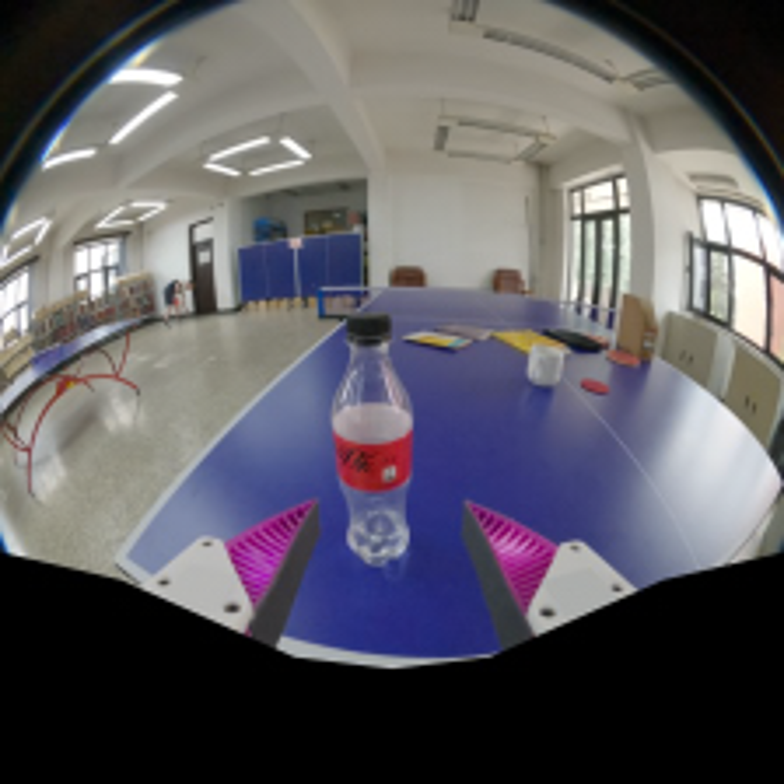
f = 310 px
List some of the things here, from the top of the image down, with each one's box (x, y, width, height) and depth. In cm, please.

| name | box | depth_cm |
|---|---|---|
| blue folding partition | [238, 231, 126, 70] | 635.5 |
| brown chair | [388, 266, 39, 21] | 594.5 |
| brown chair | [494, 270, 34, 24] | 588.8 |
| cardboard box | [616, 294, 42, 66] | 96.0 |
| plastic bottle | [332, 315, 81, 252] | 21.2 |
| yellow paper | [494, 329, 76, 25] | 108.9 |
| black pouch | [542, 329, 60, 25] | 113.6 |
| colorful magazine | [402, 332, 70, 18] | 103.6 |
| white cup | [528, 343, 36, 42] | 67.2 |
| red round coaster | [581, 378, 28, 18] | 69.8 |

